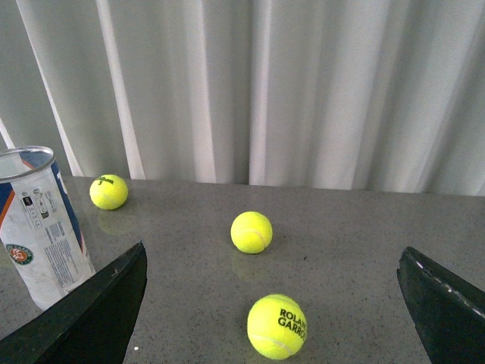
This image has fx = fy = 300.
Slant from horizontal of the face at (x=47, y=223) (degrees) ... 89°
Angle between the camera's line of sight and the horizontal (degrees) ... 29°
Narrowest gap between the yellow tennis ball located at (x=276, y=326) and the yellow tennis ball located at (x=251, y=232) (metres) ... 0.126 metres
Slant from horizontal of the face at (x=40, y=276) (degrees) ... 81°
